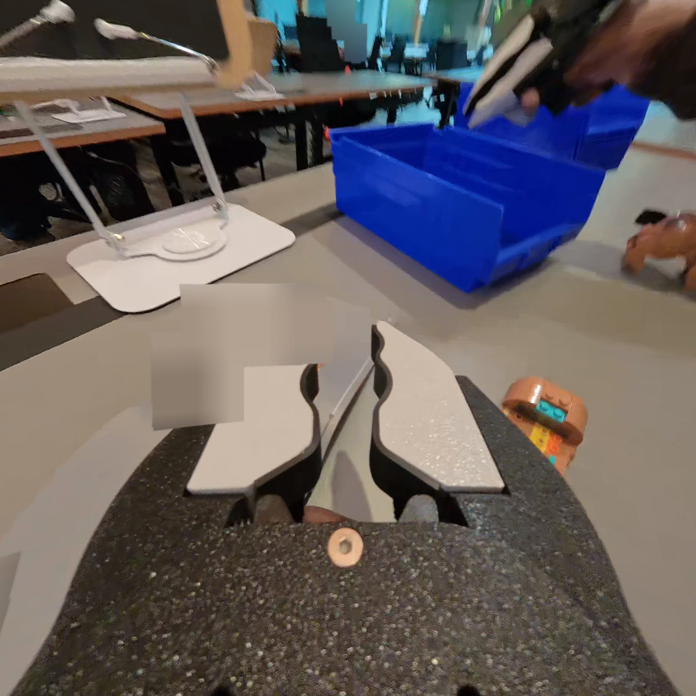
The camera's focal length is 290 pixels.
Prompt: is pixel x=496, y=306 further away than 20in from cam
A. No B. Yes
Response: A.

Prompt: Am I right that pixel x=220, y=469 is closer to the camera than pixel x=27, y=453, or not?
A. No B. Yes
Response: B.

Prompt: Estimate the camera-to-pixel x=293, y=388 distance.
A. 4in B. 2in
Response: A.

